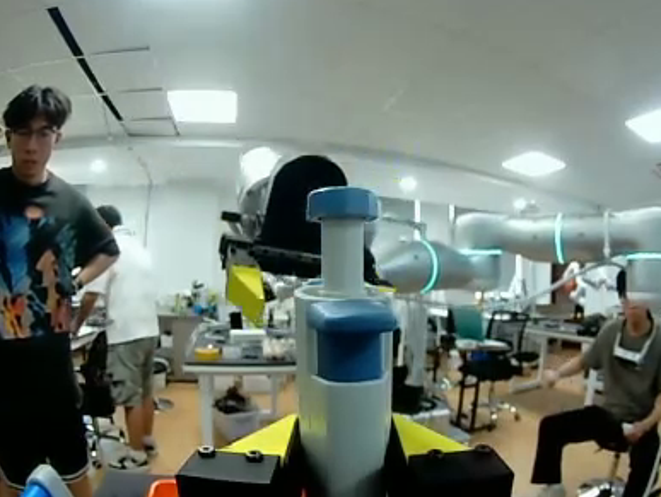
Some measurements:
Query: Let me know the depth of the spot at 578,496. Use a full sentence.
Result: The image puts the spot at 578,496 at a depth of 4.3 feet.
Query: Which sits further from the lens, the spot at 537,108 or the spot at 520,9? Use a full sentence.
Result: Of the spot at 520,9 and the spot at 537,108, the one sitting further away is the spot at 537,108.
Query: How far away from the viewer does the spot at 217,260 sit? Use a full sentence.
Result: Looking through the camera, the spot at 217,260 is about 16.3 feet away.
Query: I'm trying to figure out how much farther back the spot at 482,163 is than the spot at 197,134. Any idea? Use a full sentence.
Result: Subtracting the depth of the spot at 197,134 from that of the spot at 482,163 gives 2.3 feet.
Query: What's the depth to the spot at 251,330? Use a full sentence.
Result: The camera sees the spot at 251,330 at a depth of 6.9 feet.
